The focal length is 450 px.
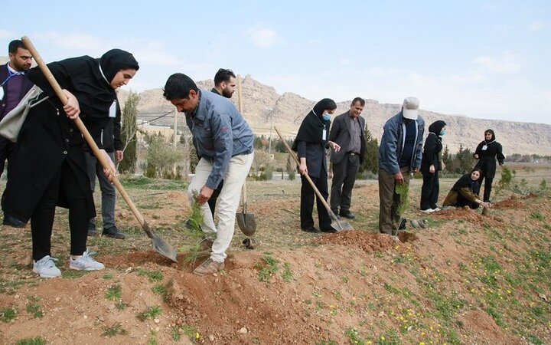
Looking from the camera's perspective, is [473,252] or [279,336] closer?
[279,336]

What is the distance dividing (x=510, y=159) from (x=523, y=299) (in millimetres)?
73105

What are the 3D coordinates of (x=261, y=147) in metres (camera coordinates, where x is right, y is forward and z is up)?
(-1.64, 51.44, 2.87)

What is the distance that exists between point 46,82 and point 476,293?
193 inches

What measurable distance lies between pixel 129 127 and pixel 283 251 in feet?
62.3

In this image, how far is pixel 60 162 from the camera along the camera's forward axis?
3404mm

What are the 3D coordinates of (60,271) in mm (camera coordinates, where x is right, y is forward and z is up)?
(-1774, 3678, -813)

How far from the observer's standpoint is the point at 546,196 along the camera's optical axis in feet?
36.0

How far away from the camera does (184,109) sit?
3.58 metres

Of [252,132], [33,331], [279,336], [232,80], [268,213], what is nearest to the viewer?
[33,331]

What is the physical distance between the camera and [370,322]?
3879 mm

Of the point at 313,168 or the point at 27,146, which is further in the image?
the point at 313,168

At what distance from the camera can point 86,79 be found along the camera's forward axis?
3473 millimetres

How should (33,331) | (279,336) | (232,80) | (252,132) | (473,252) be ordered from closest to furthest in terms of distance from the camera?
(33,331) < (279,336) < (252,132) < (232,80) < (473,252)

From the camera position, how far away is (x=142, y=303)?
315 cm

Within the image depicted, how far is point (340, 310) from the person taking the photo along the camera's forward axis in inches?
153

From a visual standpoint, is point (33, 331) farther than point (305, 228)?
No

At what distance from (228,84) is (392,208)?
9.13 ft

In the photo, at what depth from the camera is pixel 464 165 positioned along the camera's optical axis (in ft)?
94.8

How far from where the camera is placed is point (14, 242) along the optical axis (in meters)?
4.65

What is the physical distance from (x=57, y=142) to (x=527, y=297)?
555 centimetres

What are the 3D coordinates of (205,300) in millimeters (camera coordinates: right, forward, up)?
(-532, 3381, -968)

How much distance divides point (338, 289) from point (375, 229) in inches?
115
